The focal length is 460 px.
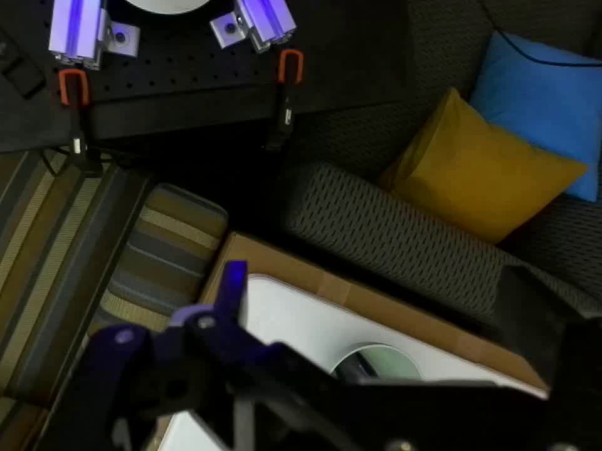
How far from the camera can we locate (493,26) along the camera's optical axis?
970 mm

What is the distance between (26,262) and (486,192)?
0.839 meters

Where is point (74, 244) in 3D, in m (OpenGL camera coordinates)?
(-0.428, -0.036, -0.860)

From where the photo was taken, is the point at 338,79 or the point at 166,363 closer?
the point at 166,363

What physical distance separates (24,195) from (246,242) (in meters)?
0.462

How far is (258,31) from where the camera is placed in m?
0.510

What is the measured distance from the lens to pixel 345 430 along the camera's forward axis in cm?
7.3

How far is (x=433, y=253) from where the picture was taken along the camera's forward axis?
0.767m

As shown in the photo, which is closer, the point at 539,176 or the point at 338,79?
the point at 338,79

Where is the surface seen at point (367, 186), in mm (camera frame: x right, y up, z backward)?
(107, 64, -748)

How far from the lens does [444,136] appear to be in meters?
0.782

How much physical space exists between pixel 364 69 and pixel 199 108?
8.38 inches

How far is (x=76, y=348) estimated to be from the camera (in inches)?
34.12

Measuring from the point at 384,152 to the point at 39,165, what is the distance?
2.148 ft

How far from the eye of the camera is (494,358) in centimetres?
76.6

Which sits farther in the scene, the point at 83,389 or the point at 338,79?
the point at 338,79

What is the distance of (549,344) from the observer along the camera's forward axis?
0.431 ft

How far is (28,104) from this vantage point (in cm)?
47.9

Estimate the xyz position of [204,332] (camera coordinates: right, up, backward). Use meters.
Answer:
(-0.023, -0.025, -0.109)

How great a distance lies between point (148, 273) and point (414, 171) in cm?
46.4

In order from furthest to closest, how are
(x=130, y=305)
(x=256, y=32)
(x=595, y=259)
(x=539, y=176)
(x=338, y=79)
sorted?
(x=595, y=259) > (x=539, y=176) > (x=130, y=305) > (x=338, y=79) > (x=256, y=32)

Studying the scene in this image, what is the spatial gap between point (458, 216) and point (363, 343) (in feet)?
1.016

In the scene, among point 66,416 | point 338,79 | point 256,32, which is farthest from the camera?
point 338,79
